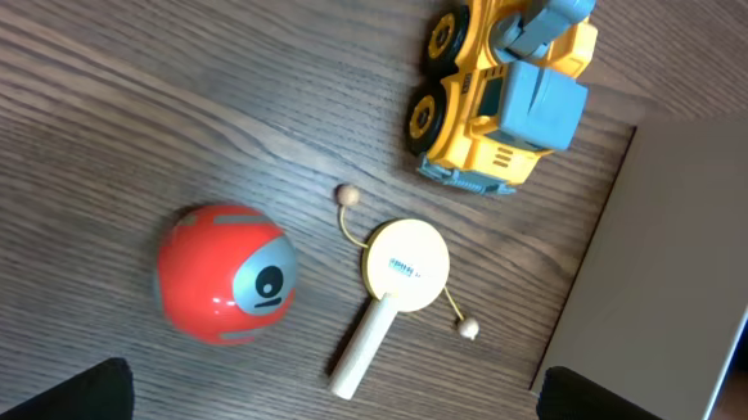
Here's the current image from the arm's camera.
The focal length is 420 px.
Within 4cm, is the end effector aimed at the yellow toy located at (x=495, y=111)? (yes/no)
no
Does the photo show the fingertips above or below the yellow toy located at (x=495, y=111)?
below
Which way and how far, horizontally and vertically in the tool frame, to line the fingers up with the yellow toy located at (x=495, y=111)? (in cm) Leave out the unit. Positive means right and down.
[6.6, -4.1]
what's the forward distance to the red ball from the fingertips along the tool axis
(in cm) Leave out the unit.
6.2
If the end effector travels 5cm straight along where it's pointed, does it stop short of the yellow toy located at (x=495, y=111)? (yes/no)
yes
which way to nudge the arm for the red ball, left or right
left
